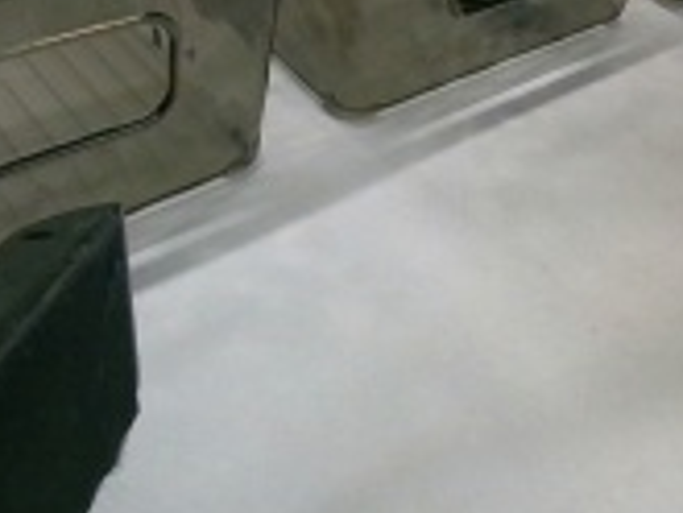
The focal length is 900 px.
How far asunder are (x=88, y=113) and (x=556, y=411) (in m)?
0.15

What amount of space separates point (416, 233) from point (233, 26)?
77 mm

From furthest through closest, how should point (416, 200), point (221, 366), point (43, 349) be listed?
point (416, 200)
point (221, 366)
point (43, 349)

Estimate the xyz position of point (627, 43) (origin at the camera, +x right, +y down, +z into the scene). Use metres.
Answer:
(0.113, -0.085, 0.345)

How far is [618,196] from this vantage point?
0.914 ft

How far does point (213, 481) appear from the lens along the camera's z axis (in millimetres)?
194

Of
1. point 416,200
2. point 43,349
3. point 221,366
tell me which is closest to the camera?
point 43,349

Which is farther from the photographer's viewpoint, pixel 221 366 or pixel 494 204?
pixel 494 204

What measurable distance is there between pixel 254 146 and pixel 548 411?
109mm

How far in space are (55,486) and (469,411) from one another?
14.6 cm

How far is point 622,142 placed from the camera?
29.8cm

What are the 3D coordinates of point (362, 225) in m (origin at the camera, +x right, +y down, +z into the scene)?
(0.006, -0.009, 0.253)

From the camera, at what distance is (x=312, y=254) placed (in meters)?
0.24

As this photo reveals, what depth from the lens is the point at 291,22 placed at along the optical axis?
0.927 ft

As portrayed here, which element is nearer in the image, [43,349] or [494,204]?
[43,349]

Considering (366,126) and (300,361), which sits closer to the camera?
(300,361)

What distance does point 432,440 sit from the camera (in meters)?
0.21

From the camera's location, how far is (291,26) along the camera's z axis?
0.28 meters

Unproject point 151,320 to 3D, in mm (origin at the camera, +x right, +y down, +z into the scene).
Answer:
(-45, 15, 220)

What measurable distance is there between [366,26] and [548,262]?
86mm

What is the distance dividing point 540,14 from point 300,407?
0.575 ft

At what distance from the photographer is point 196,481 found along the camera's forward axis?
0.19m

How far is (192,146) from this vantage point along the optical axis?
0.781 ft
